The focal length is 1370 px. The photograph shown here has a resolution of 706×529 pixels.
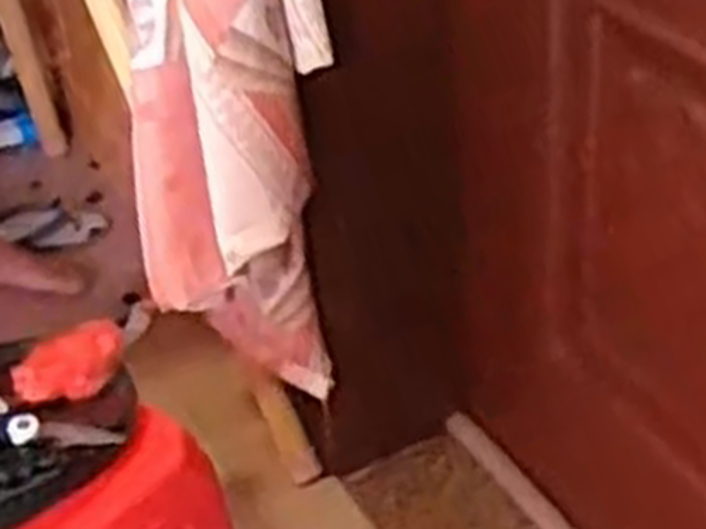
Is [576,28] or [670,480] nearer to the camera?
[576,28]

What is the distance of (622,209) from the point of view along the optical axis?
123.9 cm

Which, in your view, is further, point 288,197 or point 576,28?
point 288,197

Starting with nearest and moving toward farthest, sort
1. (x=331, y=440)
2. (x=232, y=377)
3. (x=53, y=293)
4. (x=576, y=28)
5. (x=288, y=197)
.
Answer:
(x=576, y=28) < (x=288, y=197) < (x=331, y=440) < (x=232, y=377) < (x=53, y=293)

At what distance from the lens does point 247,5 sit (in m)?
1.174

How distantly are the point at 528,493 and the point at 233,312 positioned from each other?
1.298 feet

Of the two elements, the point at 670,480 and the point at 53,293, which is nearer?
the point at 670,480

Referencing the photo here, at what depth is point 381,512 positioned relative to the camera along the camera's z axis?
62.98 inches

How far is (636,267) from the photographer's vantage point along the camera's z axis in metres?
1.258

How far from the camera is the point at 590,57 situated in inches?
46.18

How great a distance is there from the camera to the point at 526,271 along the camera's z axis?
53.96 inches

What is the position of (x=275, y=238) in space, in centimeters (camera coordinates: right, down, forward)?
(-7.1, -2.4, 129.1)

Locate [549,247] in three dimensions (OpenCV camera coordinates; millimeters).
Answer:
(192, -16, 1330)

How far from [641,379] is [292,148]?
41.8cm

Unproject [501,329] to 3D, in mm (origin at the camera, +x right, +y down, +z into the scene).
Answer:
(154, 68, 1421)

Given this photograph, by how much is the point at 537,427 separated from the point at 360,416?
7.70 inches

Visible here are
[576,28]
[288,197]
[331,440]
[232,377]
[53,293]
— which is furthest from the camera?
[53,293]

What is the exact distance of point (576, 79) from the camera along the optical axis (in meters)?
1.208

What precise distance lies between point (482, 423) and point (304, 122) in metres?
0.435

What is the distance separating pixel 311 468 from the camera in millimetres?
1592

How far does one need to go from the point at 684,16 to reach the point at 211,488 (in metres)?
0.562

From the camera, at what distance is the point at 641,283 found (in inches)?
50.10

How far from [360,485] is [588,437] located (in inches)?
11.46
